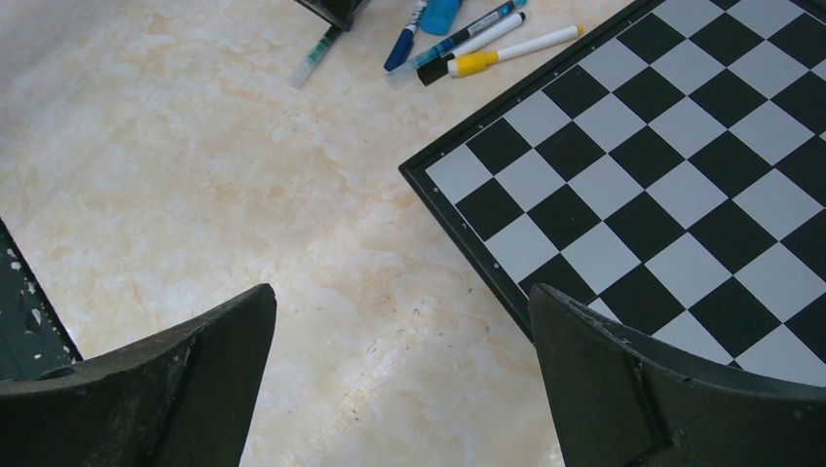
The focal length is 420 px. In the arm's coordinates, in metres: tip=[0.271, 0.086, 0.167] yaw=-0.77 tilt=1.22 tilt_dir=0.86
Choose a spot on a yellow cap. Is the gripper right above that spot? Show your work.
Yellow cap: at (466, 65)
Where the gripper would land: (442, 341)
Gap right in the image: about 0.026 m
Gap up in the image: about 0.222 m
Image right, in the arm's axes = (cos(yaw), sin(yaw)) = (cos(-0.77), sin(-0.77)) = (0.718, -0.696)
Image up, in the arm's axes = (-sin(yaw), cos(yaw)) = (0.696, 0.718)
Move = gap right * image right + gap up * image up = 0.026 * (0.718, -0.696) + 0.222 * (0.696, 0.718) = (0.173, 0.141) m
Goal = tip + move = (0.271, 0.086) + (0.173, 0.141) = (0.444, 0.227) m
Length of the move = sqrt(0.173^2 + 0.141^2) = 0.223 m
Lined up (within 0.02 m)? 0.223 >= 0.02, so no
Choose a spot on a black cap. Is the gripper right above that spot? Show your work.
Black cap: at (431, 72)
Where the gripper would land: (442, 341)
Gap right in the image: about -0.002 m
Gap up in the image: about 0.221 m
Image right, in the arm's axes = (cos(yaw), sin(yaw)) = (cos(-0.77), sin(-0.77)) = (0.718, -0.696)
Image up, in the arm's axes = (-sin(yaw), cos(yaw)) = (0.696, 0.718)
Move = gap right * image right + gap up * image up = -0.002 * (0.718, -0.696) + 0.221 * (0.696, 0.718) = (0.152, 0.160) m
Goal = tip + move = (0.271, 0.086) + (0.152, 0.160) = (0.423, 0.246) m
Length of the move = sqrt(0.152^2 + 0.160^2) = 0.221 m
Lined up (within 0.02 m)? 0.221 >= 0.02, so no
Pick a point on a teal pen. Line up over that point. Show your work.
Teal pen: at (399, 77)
Where the gripper would land: (442, 341)
Gap right in the image: about -0.032 m
Gap up in the image: about 0.225 m
Image right, in the arm's axes = (cos(yaw), sin(yaw)) = (cos(-0.77), sin(-0.77)) = (0.718, -0.696)
Image up, in the arm's axes = (-sin(yaw), cos(yaw)) = (0.696, 0.718)
Move = gap right * image right + gap up * image up = -0.032 * (0.718, -0.696) + 0.225 * (0.696, 0.718) = (0.134, 0.184) m
Goal = tip + move = (0.271, 0.086) + (0.134, 0.184) = (0.405, 0.270) m
Length of the move = sqrt(0.134^2 + 0.184^2) = 0.228 m
Lined up before the move (within 0.02 m)? 0.228 >= 0.02, so no
